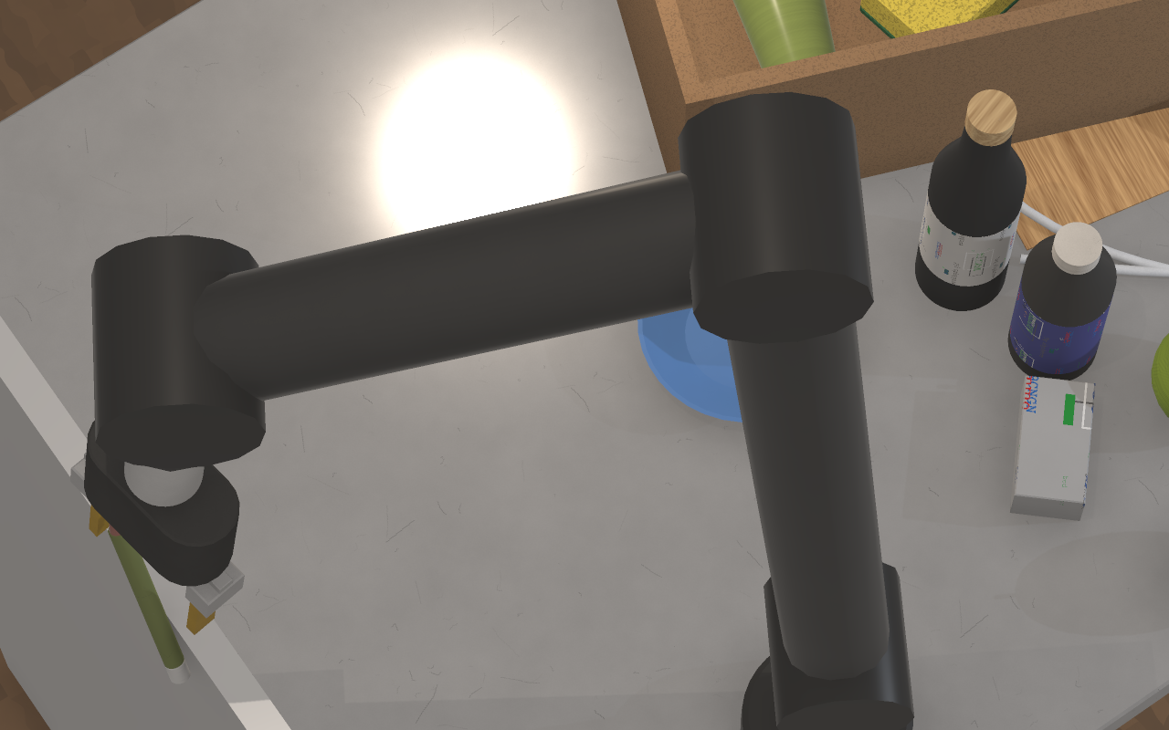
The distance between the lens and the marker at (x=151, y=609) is 2.23 m.
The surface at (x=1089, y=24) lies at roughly 2.57 m from the camera.
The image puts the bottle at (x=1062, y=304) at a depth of 2.54 m.
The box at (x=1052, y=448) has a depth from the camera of 2.59 m.
